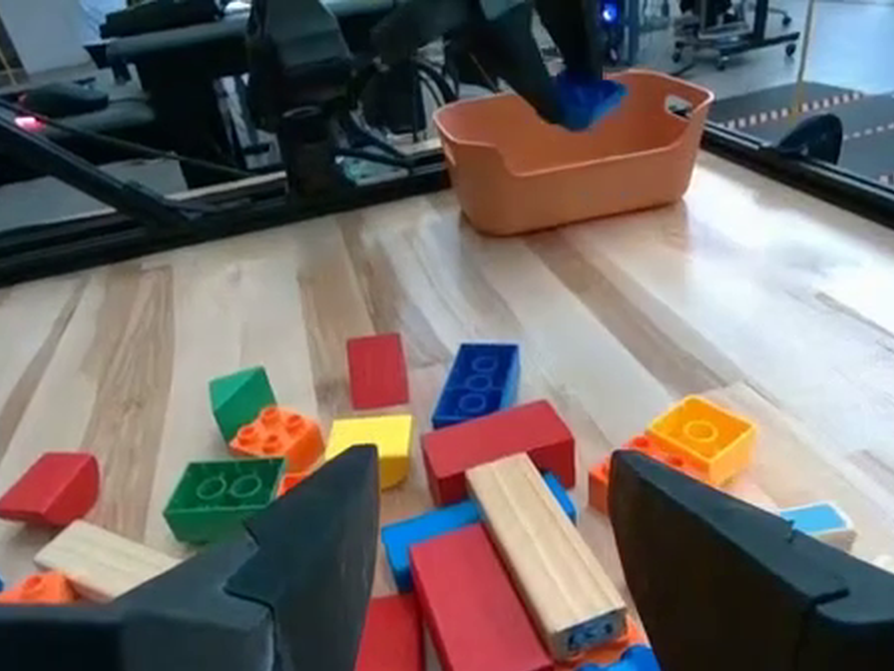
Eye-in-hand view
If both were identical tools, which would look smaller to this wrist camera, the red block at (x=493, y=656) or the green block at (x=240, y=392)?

the green block

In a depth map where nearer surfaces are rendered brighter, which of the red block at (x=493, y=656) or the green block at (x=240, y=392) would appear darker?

the green block

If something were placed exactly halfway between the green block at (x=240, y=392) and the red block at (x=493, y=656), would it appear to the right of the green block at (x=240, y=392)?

yes

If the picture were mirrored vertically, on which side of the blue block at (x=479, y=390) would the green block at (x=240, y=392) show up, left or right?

left

